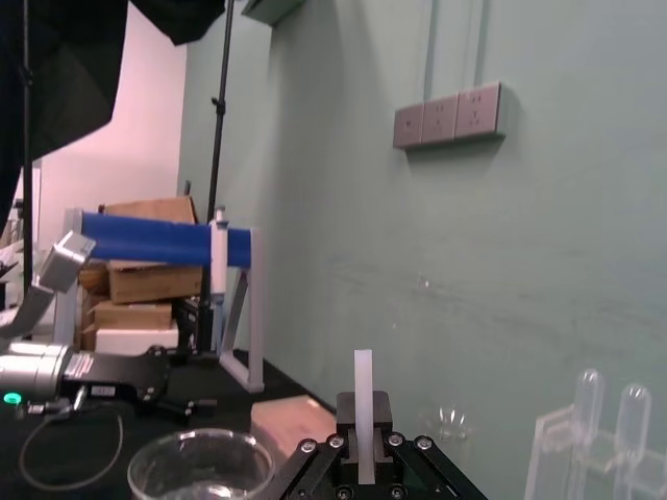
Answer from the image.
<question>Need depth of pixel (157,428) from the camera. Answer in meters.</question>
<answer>0.55 m.</answer>
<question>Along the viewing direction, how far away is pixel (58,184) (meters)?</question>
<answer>2.30 m.</answer>
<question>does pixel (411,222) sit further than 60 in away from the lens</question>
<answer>No.</answer>
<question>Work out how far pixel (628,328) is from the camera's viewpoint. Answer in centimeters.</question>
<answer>57 cm.</answer>
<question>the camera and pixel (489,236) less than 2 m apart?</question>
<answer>Yes.</answer>
